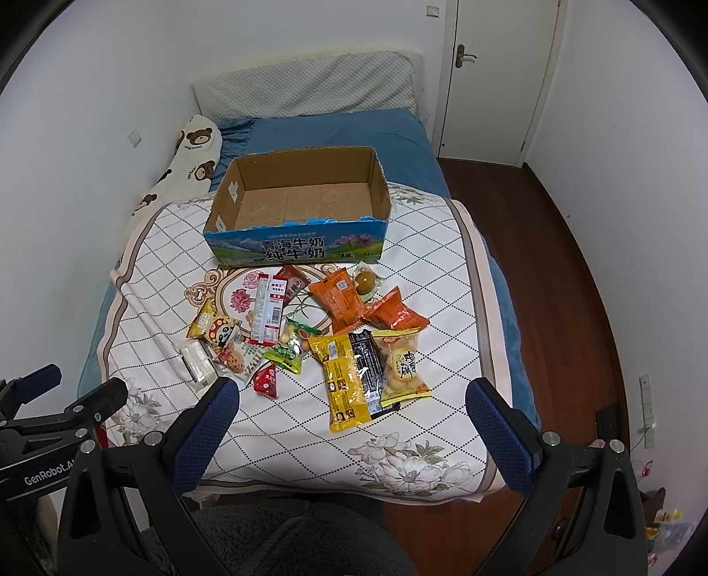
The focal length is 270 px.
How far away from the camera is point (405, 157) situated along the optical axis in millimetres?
1086

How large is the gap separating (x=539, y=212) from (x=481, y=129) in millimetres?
705

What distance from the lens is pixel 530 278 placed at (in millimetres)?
1221

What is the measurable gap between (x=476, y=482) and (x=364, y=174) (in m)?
0.67

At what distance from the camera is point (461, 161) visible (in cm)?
173.7

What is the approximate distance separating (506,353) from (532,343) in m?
0.87

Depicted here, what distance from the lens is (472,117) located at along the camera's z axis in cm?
140.1

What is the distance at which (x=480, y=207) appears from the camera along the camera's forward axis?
147.5 centimetres

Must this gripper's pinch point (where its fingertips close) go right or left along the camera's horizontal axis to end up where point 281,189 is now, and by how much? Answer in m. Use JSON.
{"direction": "left", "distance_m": 0.162}

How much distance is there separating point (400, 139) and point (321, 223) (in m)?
1.04

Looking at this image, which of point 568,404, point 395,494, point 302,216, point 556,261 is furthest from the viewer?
point 556,261

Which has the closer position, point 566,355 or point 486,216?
point 566,355

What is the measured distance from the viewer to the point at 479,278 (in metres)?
0.51

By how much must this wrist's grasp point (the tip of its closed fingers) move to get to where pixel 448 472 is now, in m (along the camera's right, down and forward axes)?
(0.161, 0.244, 0.215)

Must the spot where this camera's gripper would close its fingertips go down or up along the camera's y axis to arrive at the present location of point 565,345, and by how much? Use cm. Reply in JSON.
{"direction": "down", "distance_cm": 20.9}

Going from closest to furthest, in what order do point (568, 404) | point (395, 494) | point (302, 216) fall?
1. point (395, 494)
2. point (302, 216)
3. point (568, 404)

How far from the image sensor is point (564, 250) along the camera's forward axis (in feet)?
4.29

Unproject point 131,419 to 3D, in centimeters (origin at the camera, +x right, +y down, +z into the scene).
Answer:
(-34.6, 19.6, 29.5)

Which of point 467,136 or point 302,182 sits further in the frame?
point 467,136

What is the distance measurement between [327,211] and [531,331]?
1122 mm

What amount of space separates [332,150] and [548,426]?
1.34 m

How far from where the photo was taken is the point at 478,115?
1372 mm

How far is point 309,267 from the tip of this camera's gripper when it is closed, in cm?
41.2

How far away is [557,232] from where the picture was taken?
1.38m

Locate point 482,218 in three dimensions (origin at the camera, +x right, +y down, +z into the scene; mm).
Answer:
(808, -469, 1426)

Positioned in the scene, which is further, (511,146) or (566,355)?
(511,146)

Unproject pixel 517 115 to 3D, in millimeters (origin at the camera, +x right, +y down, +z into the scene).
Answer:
(1192, -1271, 1295)
